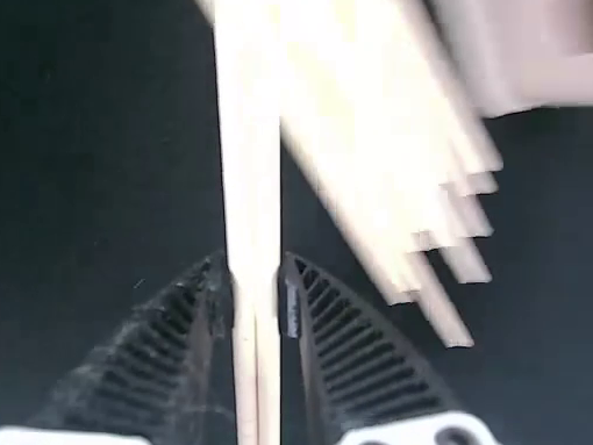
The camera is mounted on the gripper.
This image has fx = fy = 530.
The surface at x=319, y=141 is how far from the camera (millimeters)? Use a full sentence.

The surface at x=319, y=141 lies at roughly 236 mm from the camera.

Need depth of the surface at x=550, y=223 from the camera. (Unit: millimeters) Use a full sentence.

The z-distance from the camera to the surface at x=550, y=223 is 292 mm.

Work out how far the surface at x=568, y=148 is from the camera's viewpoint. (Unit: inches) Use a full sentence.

The surface at x=568, y=148 has a depth from the camera of 11.3 in.

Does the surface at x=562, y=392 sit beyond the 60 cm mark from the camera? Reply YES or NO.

NO.

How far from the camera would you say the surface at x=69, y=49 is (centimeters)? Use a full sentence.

The camera sees the surface at x=69, y=49 at a depth of 19.5 cm.

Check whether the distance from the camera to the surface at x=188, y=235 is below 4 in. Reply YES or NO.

NO.

